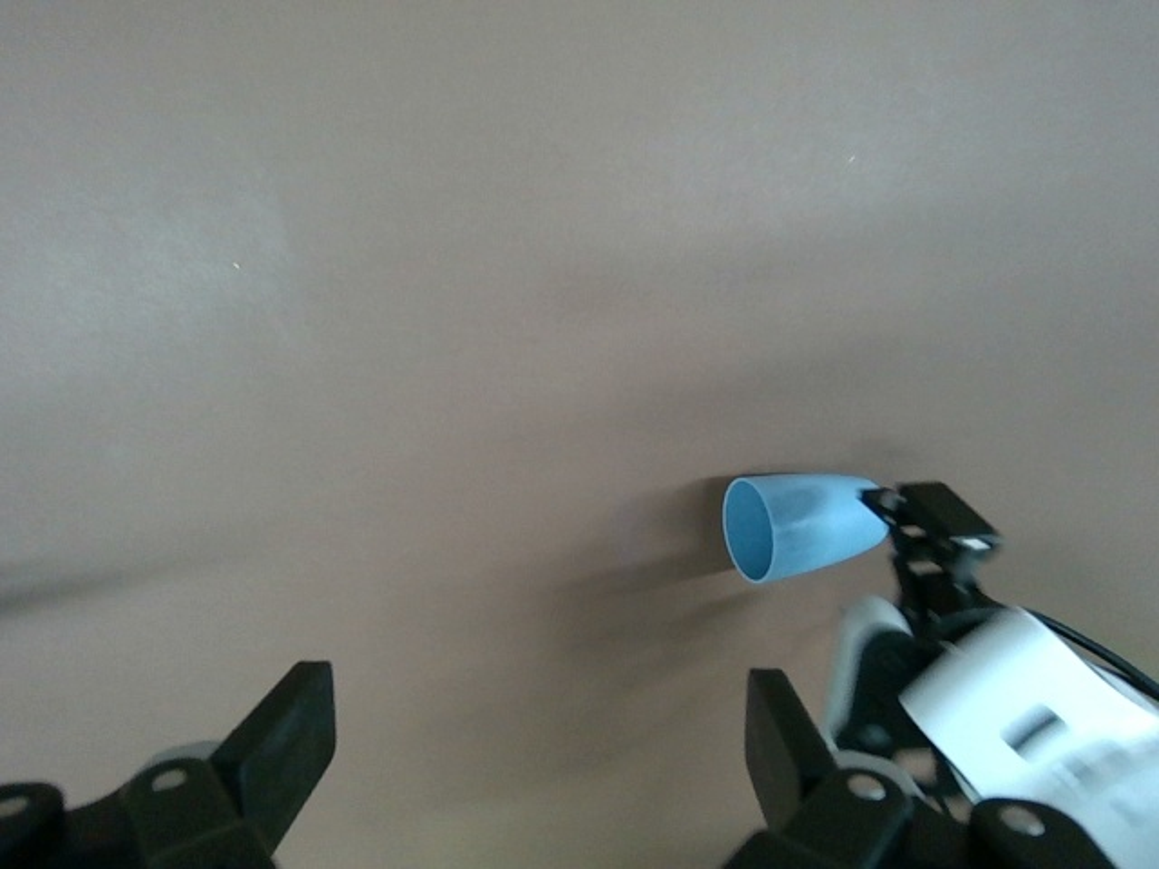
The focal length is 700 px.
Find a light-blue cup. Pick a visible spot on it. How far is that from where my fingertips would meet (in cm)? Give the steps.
Where the fingertips would meet: at (541, 707), depth ≈ 16.4 cm
Light-blue cup: at (790, 524), depth ≈ 49.3 cm
Forward = object depth − fingertip depth = 49.3 − 16.4 = 32.9 cm
Right of the fingertips ≈ 15.5 cm
Down from the fingertips ≈ -0.5 cm
Total distance = √(forward² + right² + down²) = √(32.9² + 15.5² + (-0.5)²) = 36.4 cm
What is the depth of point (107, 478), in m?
0.46
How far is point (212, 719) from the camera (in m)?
0.51
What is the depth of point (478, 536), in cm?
52.0
